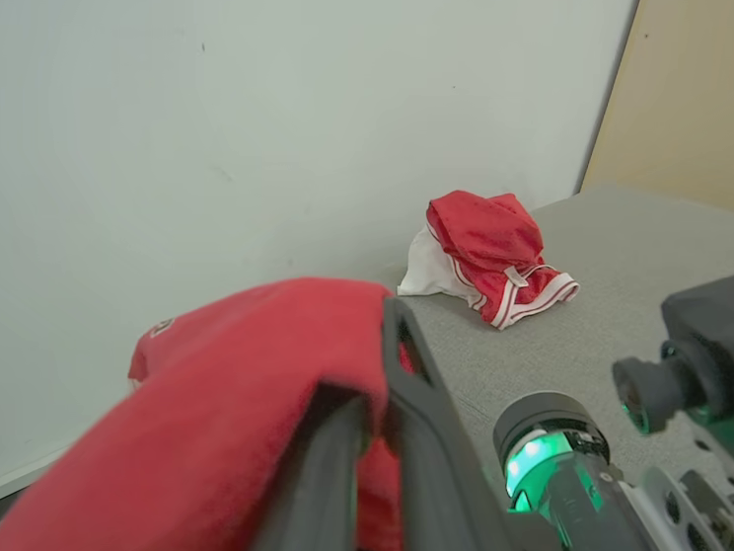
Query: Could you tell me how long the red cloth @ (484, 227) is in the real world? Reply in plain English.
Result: Measured along its longest side, the red cloth @ (484, 227) is about 16.4 cm.
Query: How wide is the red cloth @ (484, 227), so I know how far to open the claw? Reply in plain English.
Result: The breadth of the red cloth @ (484, 227) is about 10.8 cm.
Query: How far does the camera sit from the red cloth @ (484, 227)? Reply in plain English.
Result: From where the picture was taken, the red cloth @ (484, 227) is about 54.3 cm away.
